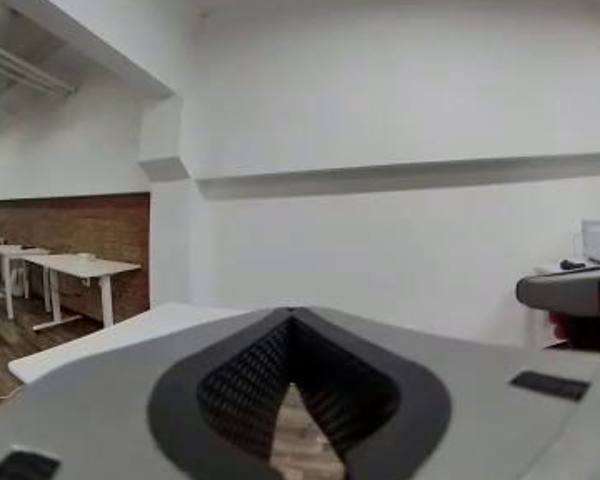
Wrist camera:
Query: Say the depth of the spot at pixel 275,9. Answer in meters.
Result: 1.48
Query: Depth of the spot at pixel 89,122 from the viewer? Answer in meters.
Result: 1.94
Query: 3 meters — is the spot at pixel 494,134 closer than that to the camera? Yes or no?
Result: Yes
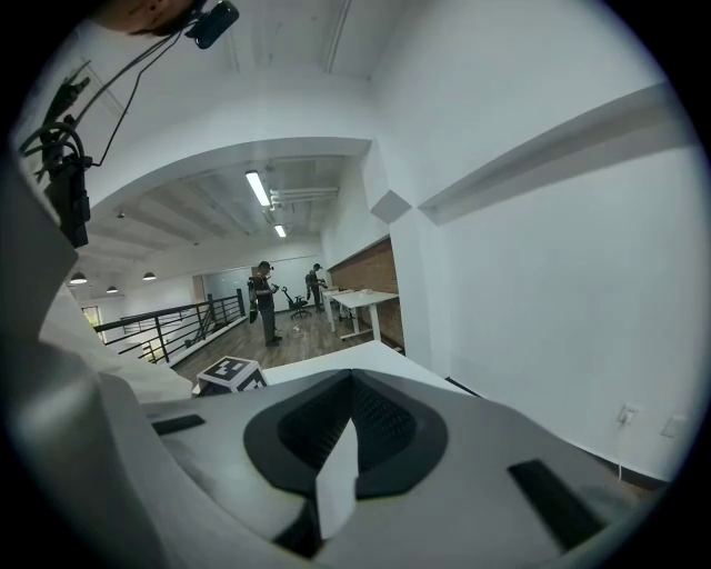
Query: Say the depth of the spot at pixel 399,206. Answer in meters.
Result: 1.15
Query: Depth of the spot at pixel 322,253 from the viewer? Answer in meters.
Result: 5.87
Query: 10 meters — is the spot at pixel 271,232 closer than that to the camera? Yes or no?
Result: Yes
